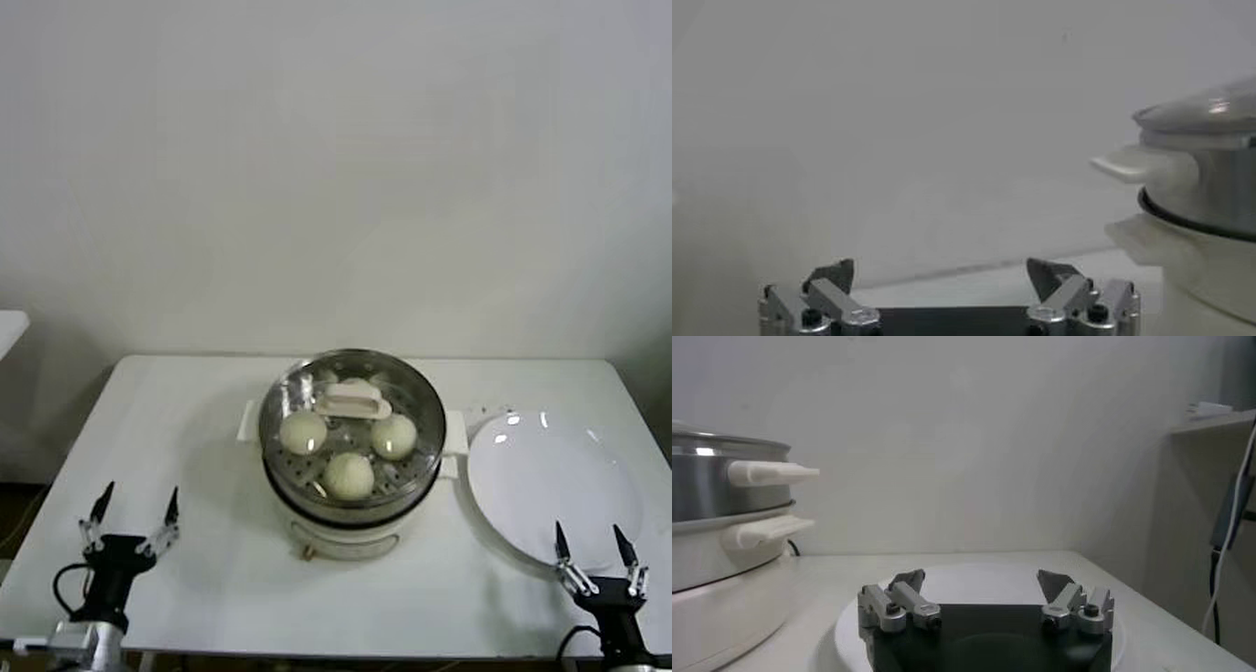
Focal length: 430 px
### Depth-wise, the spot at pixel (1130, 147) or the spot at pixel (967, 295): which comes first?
The spot at pixel (1130, 147)

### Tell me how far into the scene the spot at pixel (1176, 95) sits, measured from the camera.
Approximately 663 millimetres

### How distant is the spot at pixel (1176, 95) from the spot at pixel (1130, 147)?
Approximately 375 millimetres

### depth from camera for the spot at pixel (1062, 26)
Approximately 639 millimetres

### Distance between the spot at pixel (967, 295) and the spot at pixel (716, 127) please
Approximately 450 millimetres

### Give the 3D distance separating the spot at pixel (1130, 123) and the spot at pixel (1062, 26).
Approximately 175 millimetres

